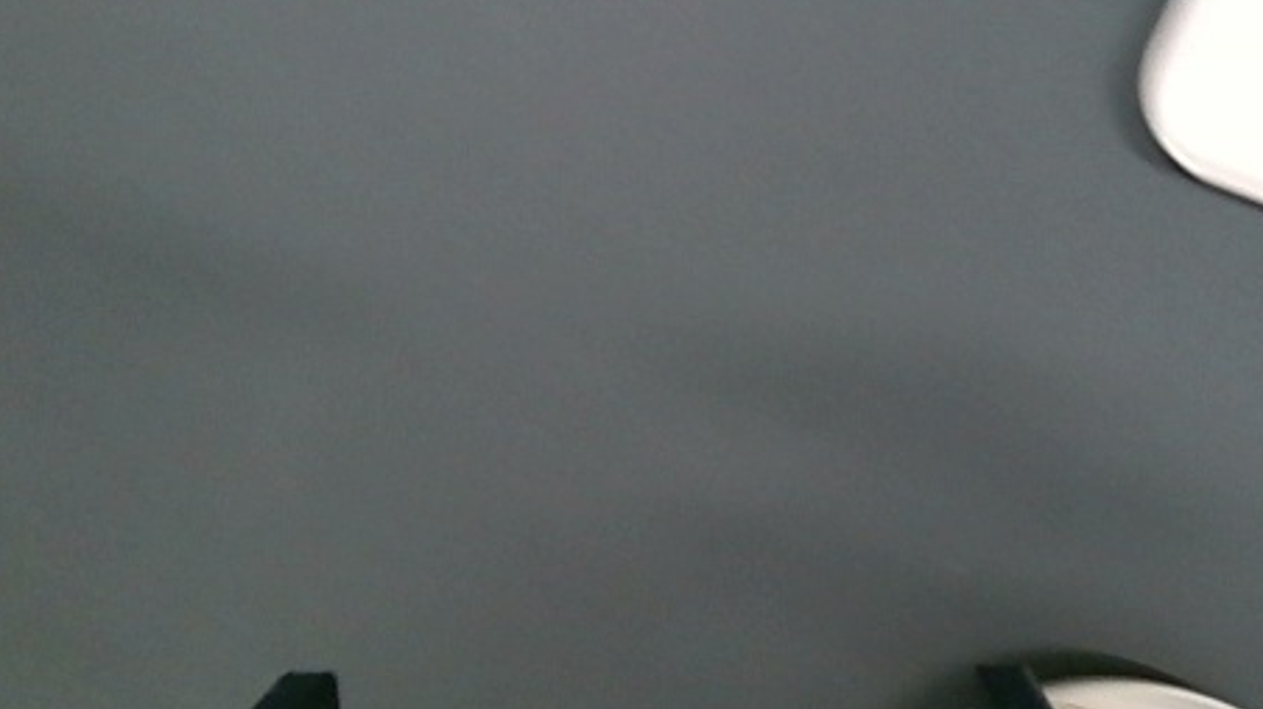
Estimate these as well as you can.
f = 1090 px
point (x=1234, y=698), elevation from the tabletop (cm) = 0.0
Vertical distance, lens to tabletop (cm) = 41.9
